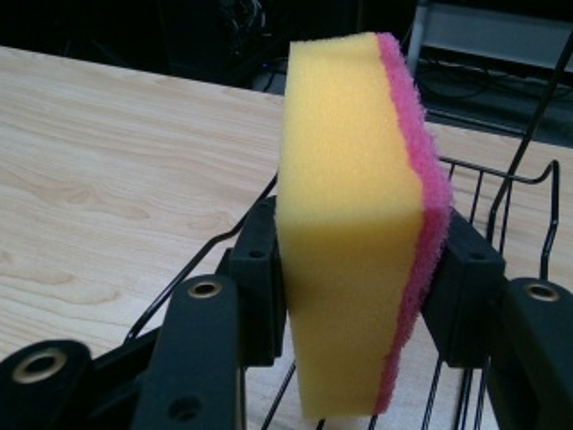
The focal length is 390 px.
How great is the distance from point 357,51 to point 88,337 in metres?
0.196

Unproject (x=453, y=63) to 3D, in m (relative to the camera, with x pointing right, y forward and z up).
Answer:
(0.765, 1.713, 0.692)

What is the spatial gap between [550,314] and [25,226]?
11.80 inches

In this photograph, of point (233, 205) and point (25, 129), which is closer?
point (233, 205)

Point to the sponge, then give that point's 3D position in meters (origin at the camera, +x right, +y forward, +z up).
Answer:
[355,223], at (0.011, 0.059, -0.001)

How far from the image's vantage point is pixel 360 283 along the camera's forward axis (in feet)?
0.227

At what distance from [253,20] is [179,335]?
1.734 meters

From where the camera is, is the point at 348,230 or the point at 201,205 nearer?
the point at 348,230

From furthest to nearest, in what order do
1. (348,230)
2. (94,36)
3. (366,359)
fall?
(94,36)
(366,359)
(348,230)

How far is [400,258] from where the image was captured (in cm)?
6.4

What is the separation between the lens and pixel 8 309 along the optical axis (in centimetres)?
22.5

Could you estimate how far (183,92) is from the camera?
0.389 metres

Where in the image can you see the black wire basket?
[513,203]

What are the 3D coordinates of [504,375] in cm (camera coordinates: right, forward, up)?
(4.0, 6.7, -2.9)

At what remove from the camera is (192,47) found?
56.38 inches

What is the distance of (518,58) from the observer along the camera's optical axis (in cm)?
127.6

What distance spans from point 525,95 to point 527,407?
76.10 inches

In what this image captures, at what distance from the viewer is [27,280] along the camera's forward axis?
238 mm

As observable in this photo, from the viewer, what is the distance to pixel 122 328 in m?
0.211
